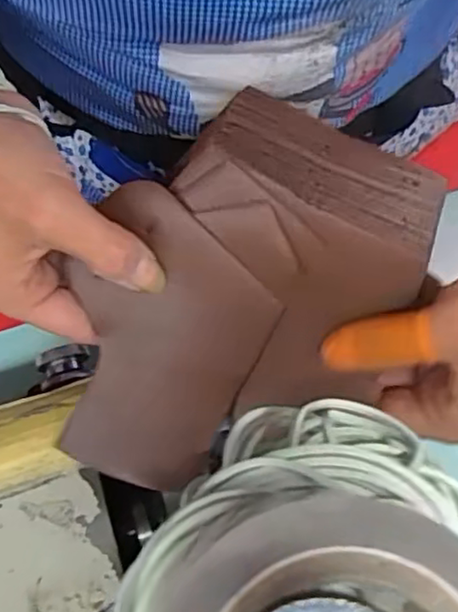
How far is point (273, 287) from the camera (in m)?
0.273
